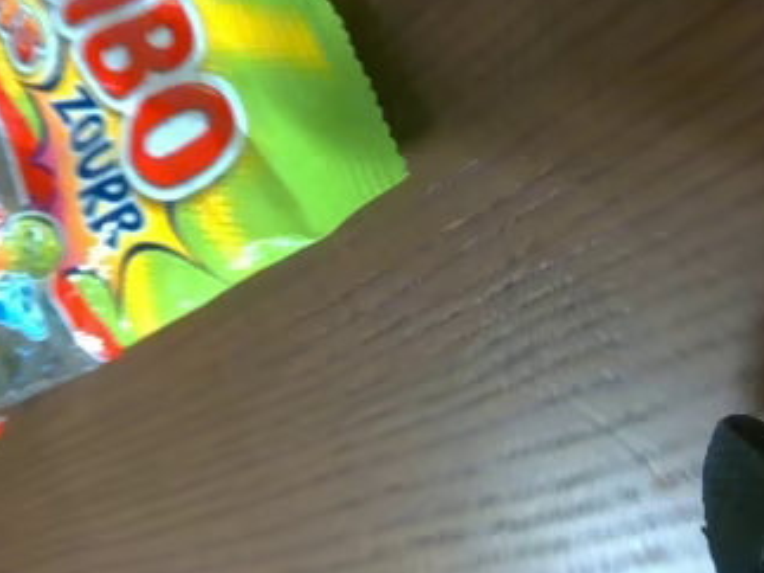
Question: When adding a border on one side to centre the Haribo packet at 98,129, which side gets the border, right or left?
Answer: left

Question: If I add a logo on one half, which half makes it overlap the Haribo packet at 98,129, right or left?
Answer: left

